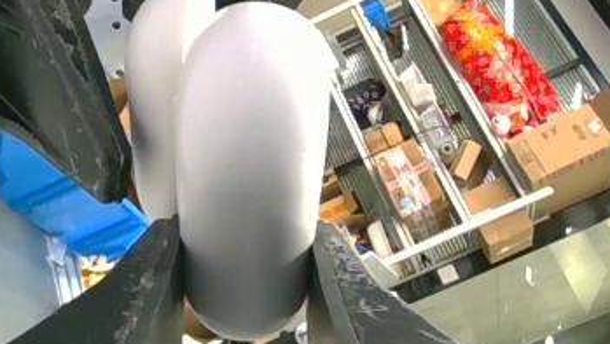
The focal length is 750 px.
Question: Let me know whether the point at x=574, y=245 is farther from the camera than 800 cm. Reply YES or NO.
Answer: NO

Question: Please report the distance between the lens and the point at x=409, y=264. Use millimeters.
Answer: It's about 4022 mm away.

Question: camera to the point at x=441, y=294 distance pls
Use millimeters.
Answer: Somewhere near 4128 mm.

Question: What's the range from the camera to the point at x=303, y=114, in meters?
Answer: It's roughly 0.115 m from the lens.

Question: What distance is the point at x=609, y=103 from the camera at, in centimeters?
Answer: Roughly 393.0 cm.

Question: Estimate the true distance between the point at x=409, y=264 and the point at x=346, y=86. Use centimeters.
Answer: That's roughly 105.8 cm.

